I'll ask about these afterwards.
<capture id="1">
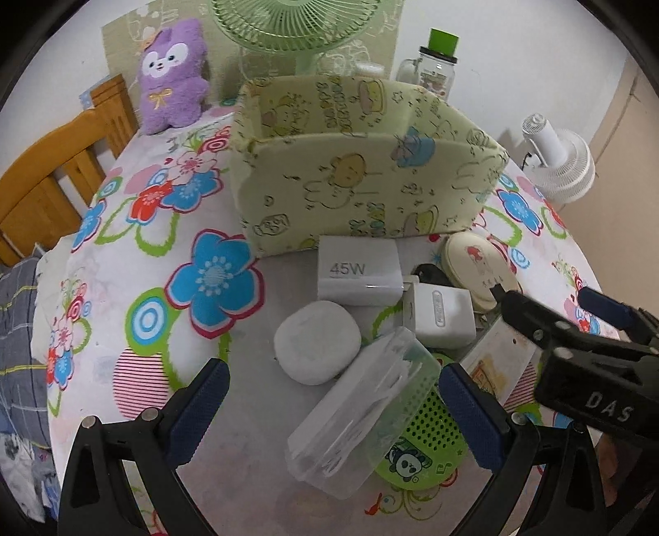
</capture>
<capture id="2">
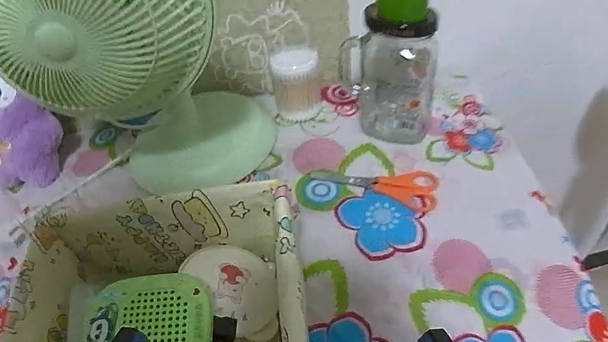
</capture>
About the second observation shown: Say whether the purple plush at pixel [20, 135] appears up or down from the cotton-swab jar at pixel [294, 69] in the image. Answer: down
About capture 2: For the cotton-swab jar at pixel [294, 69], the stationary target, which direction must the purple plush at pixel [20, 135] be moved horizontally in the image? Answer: right
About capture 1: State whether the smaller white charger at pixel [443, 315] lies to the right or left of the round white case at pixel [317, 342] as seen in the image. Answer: right
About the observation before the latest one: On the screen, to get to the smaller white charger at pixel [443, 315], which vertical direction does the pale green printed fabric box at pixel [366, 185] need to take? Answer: down
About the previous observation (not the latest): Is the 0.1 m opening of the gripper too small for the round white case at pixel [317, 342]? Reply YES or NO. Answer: NO
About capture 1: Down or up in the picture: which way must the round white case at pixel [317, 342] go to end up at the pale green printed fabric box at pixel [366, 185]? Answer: up
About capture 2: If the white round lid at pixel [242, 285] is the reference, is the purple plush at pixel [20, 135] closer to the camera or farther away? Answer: farther
